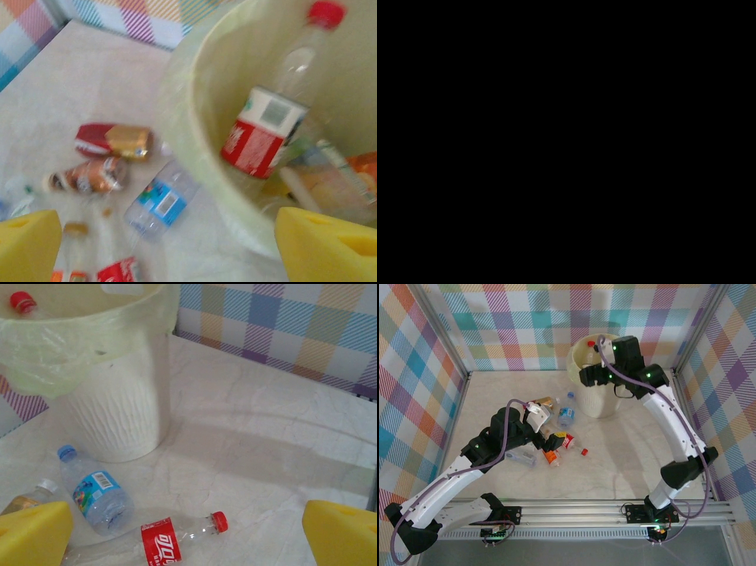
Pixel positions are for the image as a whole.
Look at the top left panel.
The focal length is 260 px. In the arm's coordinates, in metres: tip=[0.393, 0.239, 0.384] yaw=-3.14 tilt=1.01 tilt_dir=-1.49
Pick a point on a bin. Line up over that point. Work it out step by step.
Bin: at (196, 91)
Spot straight below the gripper: (197, 268)
Offset right in the image: about 0.016 m
Offset up in the image: about 0.119 m
Image right, in the arm's axes = (cos(yaw), sin(yaw)) = (cos(-3.14), sin(-3.14)) = (-1.000, -0.002)
Image up, in the arm's axes = (-sin(yaw), cos(yaw)) = (0.002, -1.000)
Move = offset right * image right + offset up * image up = 0.016 * (-1.000, -0.002) + 0.119 * (0.002, -1.000) = (-0.016, -0.119) m
New position = tip + move = (0.393, 0.239) + (-0.016, -0.119) = (0.377, 0.120) m
Length of the move = sqrt((-0.016)^2 + (-0.119)^2) = 0.120 m
Lined up before moving (within 0.02 m)? 0.120 >= 0.02, so no
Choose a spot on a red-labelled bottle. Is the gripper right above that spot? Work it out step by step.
Red-labelled bottle: at (266, 127)
Spot straight below the gripper: (197, 268)
Offset right in the image: about 0.087 m
Offset up in the image: about 0.123 m
Image right, in the arm's axes = (cos(yaw), sin(yaw)) = (cos(-3.14), sin(-3.14)) = (-1.000, -0.002)
Image up, in the arm's axes = (-sin(yaw), cos(yaw)) = (0.002, -1.000)
Move = offset right * image right + offset up * image up = 0.087 * (-1.000, -0.002) + 0.123 * (0.002, -1.000) = (-0.087, -0.123) m
New position = tip + move = (0.393, 0.239) + (-0.087, -0.123) = (0.306, 0.116) m
Length of the move = sqrt((-0.087)^2 + (-0.123)^2) = 0.151 m
Lined up (within 0.02 m)? 0.151 >= 0.02, so no
